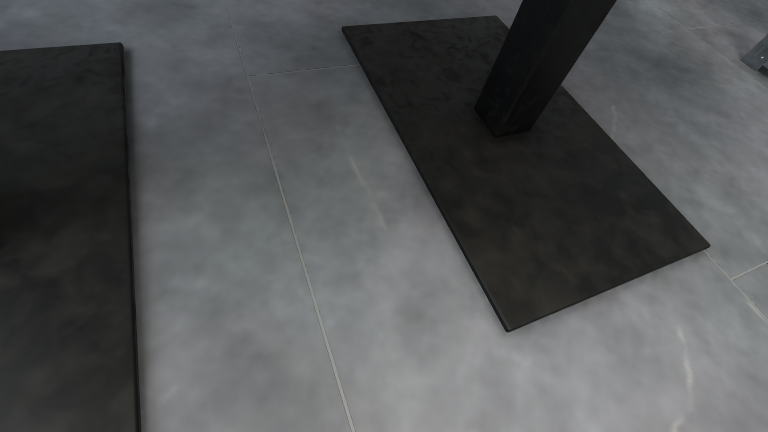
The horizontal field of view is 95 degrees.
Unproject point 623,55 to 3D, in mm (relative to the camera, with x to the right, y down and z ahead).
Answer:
(594, -398, 870)

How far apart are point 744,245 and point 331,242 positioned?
68.0cm

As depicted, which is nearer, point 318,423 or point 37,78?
point 318,423

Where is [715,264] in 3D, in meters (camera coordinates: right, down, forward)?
(0.522, 0.076, 0.553)

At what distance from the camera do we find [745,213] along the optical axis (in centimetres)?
62.6

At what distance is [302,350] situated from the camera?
39.7 cm

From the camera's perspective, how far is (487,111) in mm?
616

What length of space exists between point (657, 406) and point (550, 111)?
0.51 m

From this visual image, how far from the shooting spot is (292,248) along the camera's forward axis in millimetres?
462

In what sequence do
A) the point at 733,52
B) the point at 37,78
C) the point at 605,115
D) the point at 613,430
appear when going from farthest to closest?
the point at 733,52 > the point at 605,115 > the point at 37,78 > the point at 613,430

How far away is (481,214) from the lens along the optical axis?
523 mm

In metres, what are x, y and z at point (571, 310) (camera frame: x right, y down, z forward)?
(0.253, 0.127, 0.473)

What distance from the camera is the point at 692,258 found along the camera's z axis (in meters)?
0.55

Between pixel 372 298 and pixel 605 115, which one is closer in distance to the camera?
pixel 372 298

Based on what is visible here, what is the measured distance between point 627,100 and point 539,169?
364mm

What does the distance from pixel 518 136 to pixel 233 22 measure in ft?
1.98

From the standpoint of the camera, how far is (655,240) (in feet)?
1.79

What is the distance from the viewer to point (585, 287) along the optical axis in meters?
0.48

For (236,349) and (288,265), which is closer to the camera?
(236,349)

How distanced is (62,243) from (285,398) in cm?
31.8

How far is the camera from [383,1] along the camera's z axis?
84.1 cm

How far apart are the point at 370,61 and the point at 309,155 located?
0.862 feet

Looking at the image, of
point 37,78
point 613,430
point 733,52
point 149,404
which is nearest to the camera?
point 149,404
